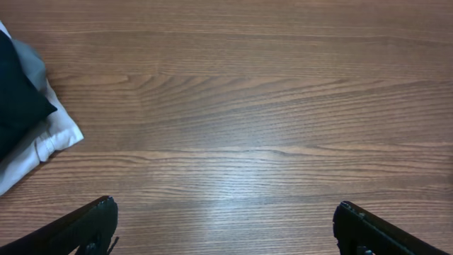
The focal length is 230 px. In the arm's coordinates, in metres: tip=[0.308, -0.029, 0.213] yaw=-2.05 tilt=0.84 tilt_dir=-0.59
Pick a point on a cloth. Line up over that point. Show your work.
Cloth: pixel (55, 134)
Where the gripper would land: (205, 216)
Gap right in the image ~ -0.194 m
Gap up in the image ~ 0.093 m
Image right, in the arm's axes = (cos(yaw), sin(yaw)) = (cos(-2.05), sin(-2.05)) = (-0.461, -0.887)
Image up, in the arm's axes = (-sin(yaw), cos(yaw)) = (0.887, -0.461)
Move = gap right * image right + gap up * image up = -0.194 * (-0.461, -0.887) + 0.093 * (0.887, -0.461) = (0.172, 0.129) m
New position = tip + move = (0.308, -0.029) + (0.172, 0.129) = (0.480, 0.100) m
Length of the move = sqrt(0.172**2 + 0.129**2) = 0.215 m
Lined up before the move (within 0.02 m)? 0.215 >= 0.02, so no
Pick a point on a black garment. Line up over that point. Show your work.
Black garment: pixel (25, 106)
Where the gripper would land: (205, 216)
Gap right in the image ~ -0.188 m
Gap up in the image ~ 0.099 m
Image right, in the arm's axes = (cos(yaw), sin(yaw)) = (cos(-2.05), sin(-2.05)) = (-0.461, -0.887)
Image up, in the arm's axes = (-sin(yaw), cos(yaw)) = (0.887, -0.461)
Move = gap right * image right + gap up * image up = -0.188 * (-0.461, -0.887) + 0.099 * (0.887, -0.461) = (0.174, 0.121) m
New position = tip + move = (0.308, -0.029) + (0.174, 0.121) = (0.482, 0.092) m
Length of the move = sqrt(0.174**2 + 0.121**2) = 0.212 m
Lined up before the move (within 0.02 m)? 0.212 >= 0.02, so no
